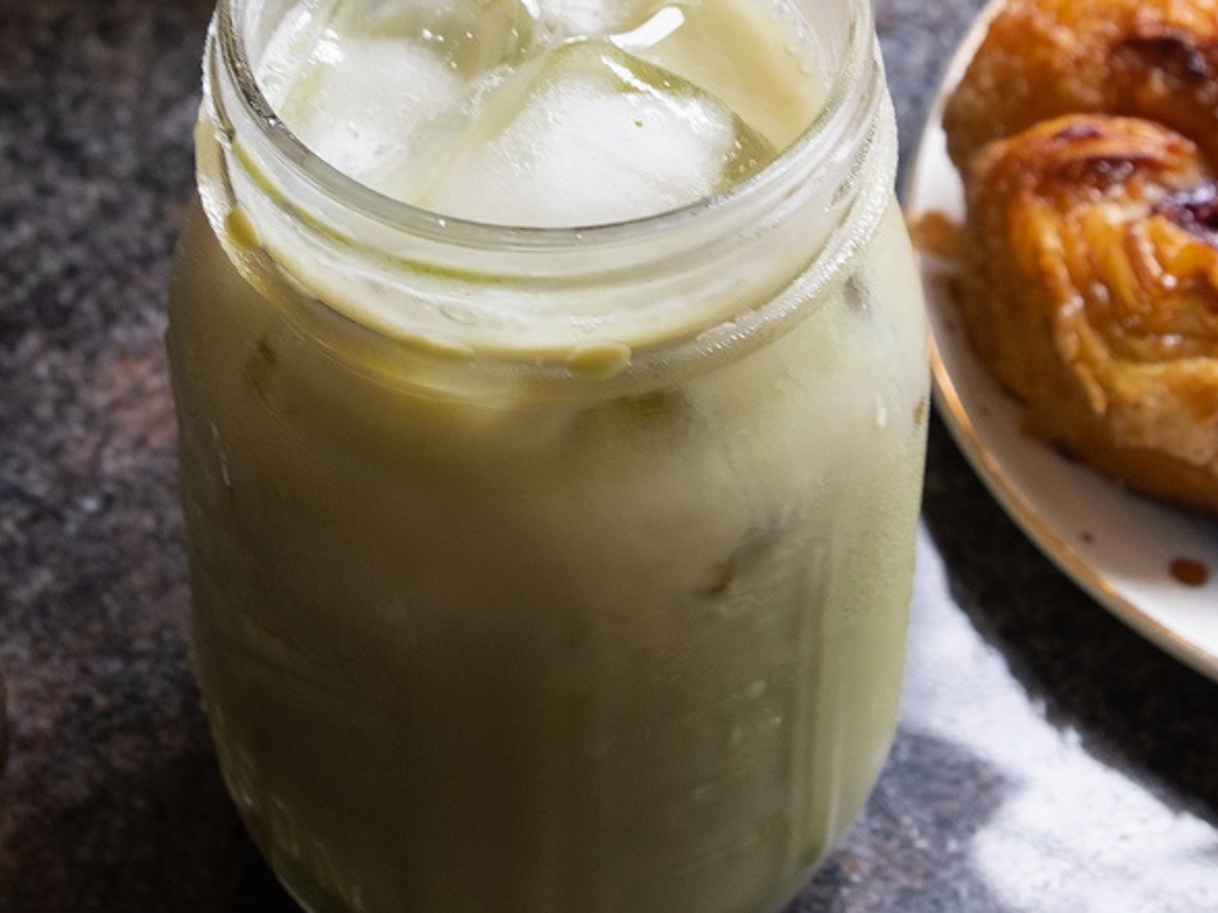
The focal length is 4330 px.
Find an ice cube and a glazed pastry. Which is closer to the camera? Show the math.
Ice cube: at (591, 143), depth: about 47.7 cm
Glazed pastry: at (1156, 75), depth: about 56.0 cm
Compare the depths: 47.7 < 56.0
Answer: ice cube
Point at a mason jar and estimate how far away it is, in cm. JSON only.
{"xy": [547, 460], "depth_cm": 45.6}
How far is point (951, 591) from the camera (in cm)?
55.2
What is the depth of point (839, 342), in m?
0.474
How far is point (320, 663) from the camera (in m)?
0.474
